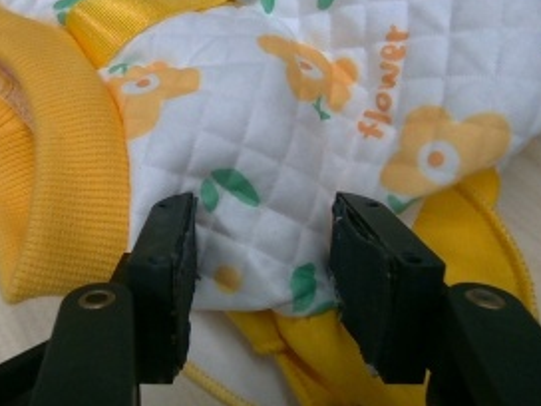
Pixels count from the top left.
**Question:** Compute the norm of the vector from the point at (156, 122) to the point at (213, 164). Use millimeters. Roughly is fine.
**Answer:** 15 mm

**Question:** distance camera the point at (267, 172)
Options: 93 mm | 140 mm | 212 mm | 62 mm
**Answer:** 93 mm

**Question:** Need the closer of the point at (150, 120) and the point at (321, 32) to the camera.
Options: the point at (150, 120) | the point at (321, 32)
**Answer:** the point at (150, 120)

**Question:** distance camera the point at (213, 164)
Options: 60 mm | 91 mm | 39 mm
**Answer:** 91 mm

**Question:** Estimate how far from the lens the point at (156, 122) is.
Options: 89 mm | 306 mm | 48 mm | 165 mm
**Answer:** 89 mm

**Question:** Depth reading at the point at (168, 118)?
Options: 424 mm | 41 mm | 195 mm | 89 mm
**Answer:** 89 mm

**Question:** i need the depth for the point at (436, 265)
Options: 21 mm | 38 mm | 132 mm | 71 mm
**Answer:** 71 mm

